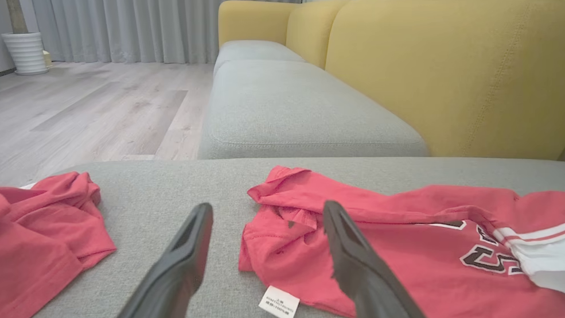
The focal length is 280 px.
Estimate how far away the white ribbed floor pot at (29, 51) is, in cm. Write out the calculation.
Physical size ≈ 28.6 cm
Endpoints: (11, 55), (42, 49)
Apparent size = √((42 - 11)² + (55 - 49)²) = 32 px
Distance = focal length × physical size / apparent size = 280 × 28.6 / 32 = 250.2 cm
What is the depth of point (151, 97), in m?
2.094
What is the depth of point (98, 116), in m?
1.704
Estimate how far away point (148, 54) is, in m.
3.438
